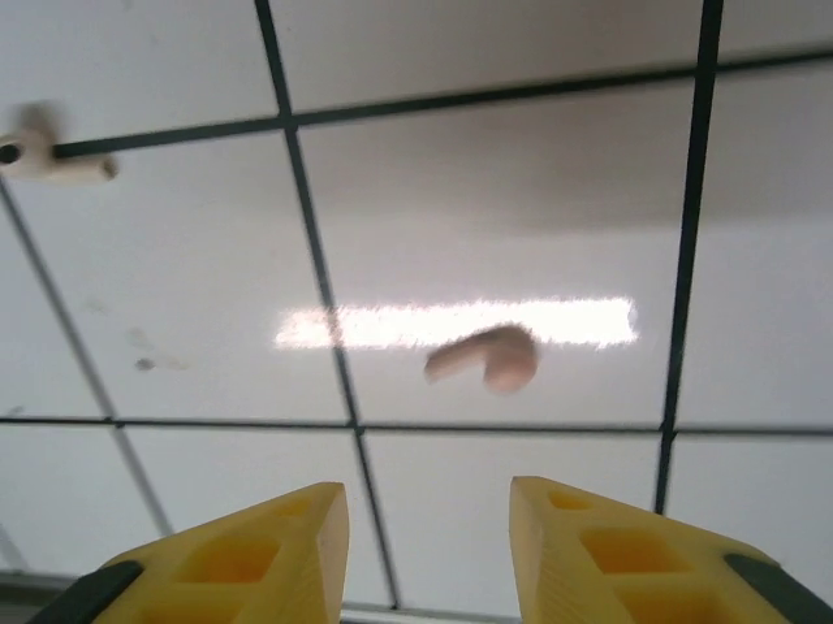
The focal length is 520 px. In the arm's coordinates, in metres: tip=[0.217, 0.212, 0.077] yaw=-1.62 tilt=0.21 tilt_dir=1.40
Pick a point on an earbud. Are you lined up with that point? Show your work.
Earbud: pixel (504, 347)
Where the gripper would land: (470, 337)
Error right in the picture: about 0.010 m
Error up in the picture: about -0.003 m
Picture right, in the arm's axes = (cos(yaw), sin(yaw)) = (cos(-1.62), sin(-1.62)) = (-0.049, -0.999)
Picture up, in the arm's axes = (-sin(yaw), cos(yaw)) = (0.999, -0.049)
Move = error right * picture right + error up * picture up = 0.010 * (-0.049, -0.999) + (-0.003) * (0.999, -0.049) = (-0.003, -0.010) m
New position = tip + move = (0.217, 0.212) + (-0.003, -0.010) = (0.214, 0.202) m
Distance to move = sqrt((-0.003)^2 + (-0.010)^2) = 0.010 m
Lined up (within 0.02 m)? 0.010 < 0.02, so yes
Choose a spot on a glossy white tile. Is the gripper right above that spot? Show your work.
Glossy white tile: pixel (253, 467)
Where the gripper would land: (470, 337)
Error right in the picture: about -0.082 m
Error up in the picture: about -0.062 m
Picture right, in the arm's axes = (cos(yaw), sin(yaw)) = (cos(-1.62), sin(-1.62)) = (-0.049, -0.999)
Picture up, in the arm's axes = (-sin(yaw), cos(yaw)) = (0.999, -0.049)
Move = error right * picture right + error up * picture up = -0.082 * (-0.049, -0.999) + (-0.062) * (0.999, -0.049) = (-0.058, 0.085) m
New position = tip + move = (0.217, 0.212) + (-0.058, 0.085) = (0.159, 0.297) m
Distance to move = sqrt((-0.058)^2 + 0.085^2) = 0.103 m
Lined up (within 0.02 m)? 0.103 >= 0.02, so no
